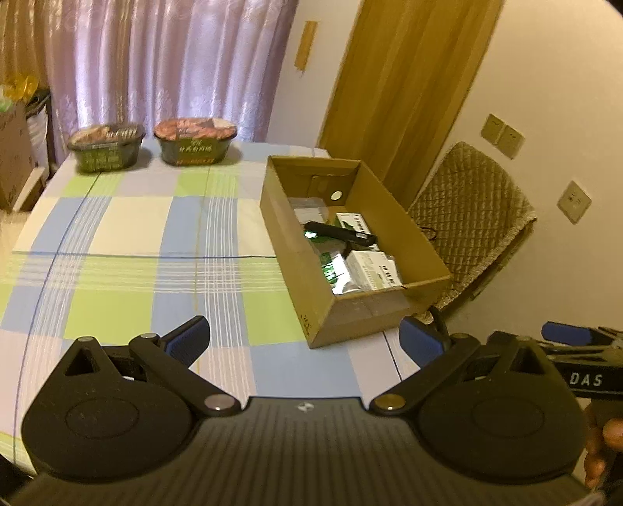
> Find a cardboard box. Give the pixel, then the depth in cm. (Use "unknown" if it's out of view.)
[296, 249], 41.8 centimeters
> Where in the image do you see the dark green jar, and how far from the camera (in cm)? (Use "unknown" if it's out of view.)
unknown
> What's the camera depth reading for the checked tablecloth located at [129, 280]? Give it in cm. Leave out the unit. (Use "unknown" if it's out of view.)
41.1
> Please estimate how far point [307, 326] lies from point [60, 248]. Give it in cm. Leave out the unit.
47.7
